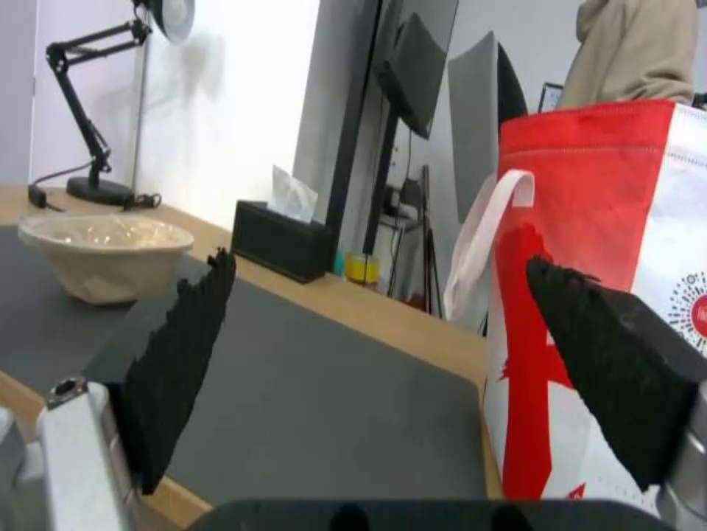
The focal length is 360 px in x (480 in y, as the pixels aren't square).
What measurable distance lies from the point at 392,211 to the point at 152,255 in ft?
5.991

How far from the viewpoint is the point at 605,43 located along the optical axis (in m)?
0.962

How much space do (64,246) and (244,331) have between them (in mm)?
231

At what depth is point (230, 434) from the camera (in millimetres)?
357

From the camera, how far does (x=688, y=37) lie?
853 mm

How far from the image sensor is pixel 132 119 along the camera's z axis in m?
1.075

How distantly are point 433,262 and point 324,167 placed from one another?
198.3 centimetres

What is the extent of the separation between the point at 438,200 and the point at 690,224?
272.0cm

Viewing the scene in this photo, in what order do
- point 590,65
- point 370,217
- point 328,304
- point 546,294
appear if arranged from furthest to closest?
point 370,217
point 590,65
point 328,304
point 546,294

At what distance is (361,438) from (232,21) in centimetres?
90.7

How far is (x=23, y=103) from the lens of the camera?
3.881ft

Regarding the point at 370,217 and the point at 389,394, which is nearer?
the point at 389,394

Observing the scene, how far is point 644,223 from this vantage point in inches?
8.99

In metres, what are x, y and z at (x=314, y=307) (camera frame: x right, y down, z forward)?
(-0.082, 0.066, 0.724)

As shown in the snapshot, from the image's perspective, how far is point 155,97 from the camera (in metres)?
1.062

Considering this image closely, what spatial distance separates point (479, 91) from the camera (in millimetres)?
1672

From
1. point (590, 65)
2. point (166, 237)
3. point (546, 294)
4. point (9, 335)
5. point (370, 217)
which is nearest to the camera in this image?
point (546, 294)

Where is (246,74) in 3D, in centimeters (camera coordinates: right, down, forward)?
(-29.5, -38.6, 95.9)

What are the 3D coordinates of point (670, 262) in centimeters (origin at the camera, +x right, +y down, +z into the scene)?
(20.1, -0.1, 22.4)

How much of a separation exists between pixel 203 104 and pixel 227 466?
0.894m

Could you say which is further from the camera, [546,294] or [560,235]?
[560,235]

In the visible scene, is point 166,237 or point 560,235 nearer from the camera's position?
point 560,235

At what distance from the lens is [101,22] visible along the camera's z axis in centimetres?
106.9
